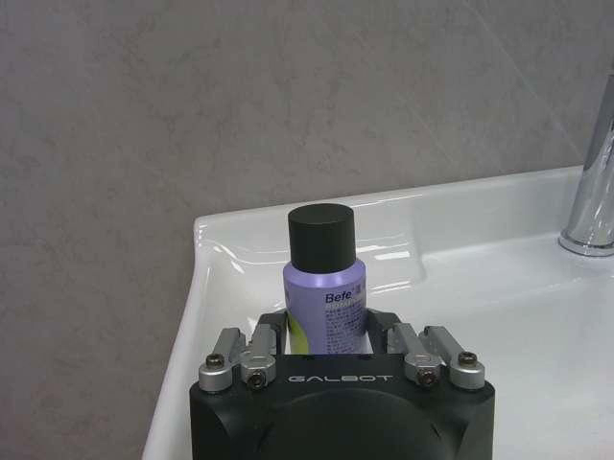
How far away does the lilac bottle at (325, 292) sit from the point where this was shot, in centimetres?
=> 16 centimetres
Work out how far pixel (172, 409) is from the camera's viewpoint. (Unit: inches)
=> 7 inches
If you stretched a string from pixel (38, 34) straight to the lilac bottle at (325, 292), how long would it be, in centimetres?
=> 26 centimetres
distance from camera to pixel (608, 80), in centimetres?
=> 30 centimetres
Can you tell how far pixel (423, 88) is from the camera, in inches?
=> 12 inches
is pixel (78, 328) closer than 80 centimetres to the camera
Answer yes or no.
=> yes
